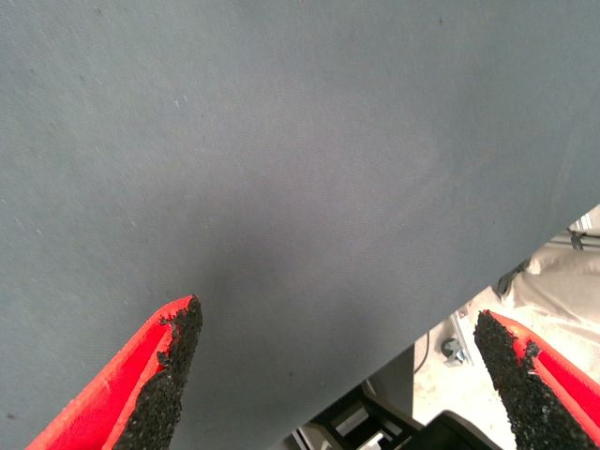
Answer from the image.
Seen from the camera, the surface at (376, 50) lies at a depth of 7.1 inches.
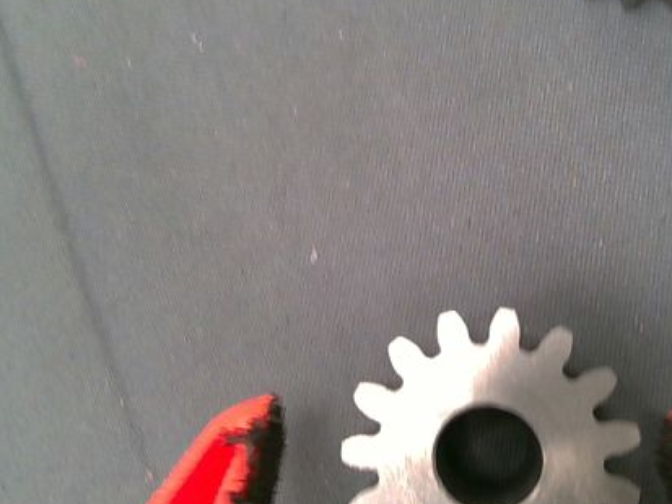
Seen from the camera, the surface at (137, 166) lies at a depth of 5.1 inches.
